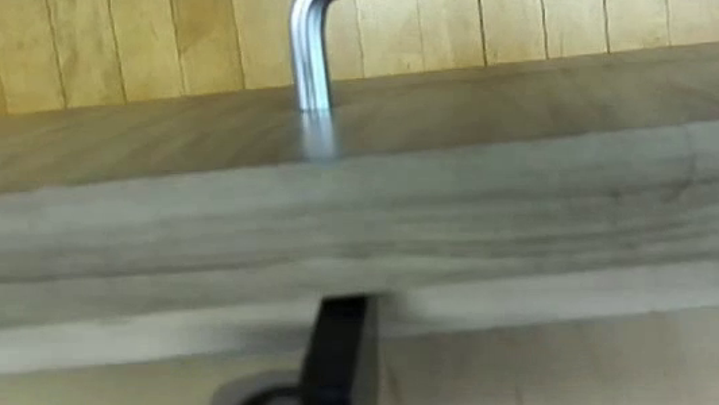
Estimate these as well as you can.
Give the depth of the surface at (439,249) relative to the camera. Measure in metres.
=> Roughly 0.151 m.
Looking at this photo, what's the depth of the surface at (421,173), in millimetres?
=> Looks like 150 mm.
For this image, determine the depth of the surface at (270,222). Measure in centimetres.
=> Its depth is about 15.3 cm.
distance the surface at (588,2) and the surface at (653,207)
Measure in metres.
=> The distance is about 0.787 m.
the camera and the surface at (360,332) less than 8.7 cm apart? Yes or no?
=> No
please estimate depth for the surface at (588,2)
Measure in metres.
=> Looks like 0.895 m.
